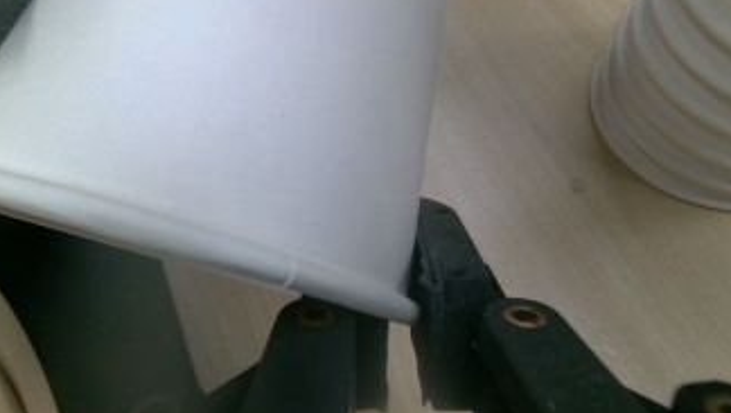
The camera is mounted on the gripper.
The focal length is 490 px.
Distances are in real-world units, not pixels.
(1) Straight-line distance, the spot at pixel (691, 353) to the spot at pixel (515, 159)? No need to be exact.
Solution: 85 millimeters or so.
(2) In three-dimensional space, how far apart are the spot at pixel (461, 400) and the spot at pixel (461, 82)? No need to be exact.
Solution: About 152 millimeters, straight-line.
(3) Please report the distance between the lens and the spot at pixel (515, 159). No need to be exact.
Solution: I'd say 189 millimeters.
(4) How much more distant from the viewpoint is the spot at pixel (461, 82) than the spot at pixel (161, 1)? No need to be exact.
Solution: Around 137 millimeters, I think.
